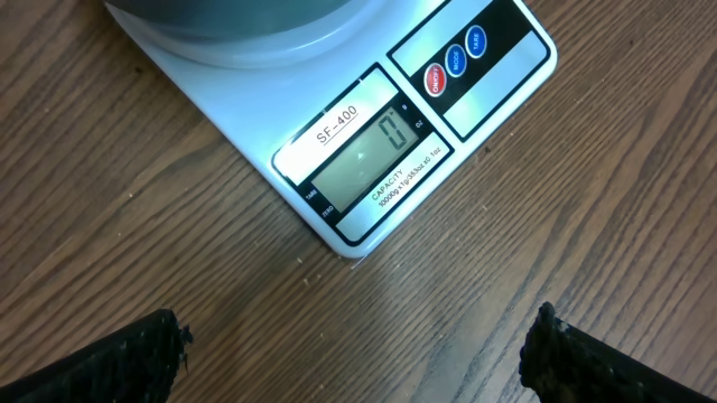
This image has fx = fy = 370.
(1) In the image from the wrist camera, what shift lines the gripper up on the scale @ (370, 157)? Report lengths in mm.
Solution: right by 5 mm, then up by 17 mm
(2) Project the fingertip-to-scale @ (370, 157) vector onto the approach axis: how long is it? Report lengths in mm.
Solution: about 88 mm
